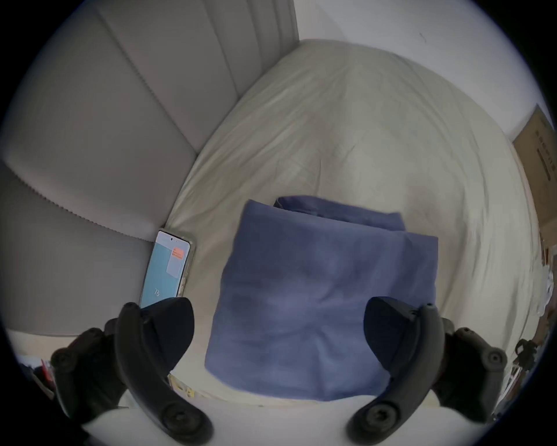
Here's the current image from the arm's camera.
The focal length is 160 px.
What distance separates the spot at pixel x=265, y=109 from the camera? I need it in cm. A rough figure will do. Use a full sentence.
The camera is separated from the spot at pixel x=265, y=109 by 25 centimetres.

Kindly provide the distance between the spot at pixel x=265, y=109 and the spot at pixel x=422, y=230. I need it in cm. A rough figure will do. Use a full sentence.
The straight-line distance between the spot at pixel x=265, y=109 and the spot at pixel x=422, y=230 is 31 centimetres.

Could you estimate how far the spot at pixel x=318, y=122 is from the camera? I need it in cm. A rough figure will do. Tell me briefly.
The depth of the spot at pixel x=318, y=122 is 22 centimetres.

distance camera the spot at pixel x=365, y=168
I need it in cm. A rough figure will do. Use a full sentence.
The spot at pixel x=365, y=168 lies at roughly 19 centimetres from the camera.

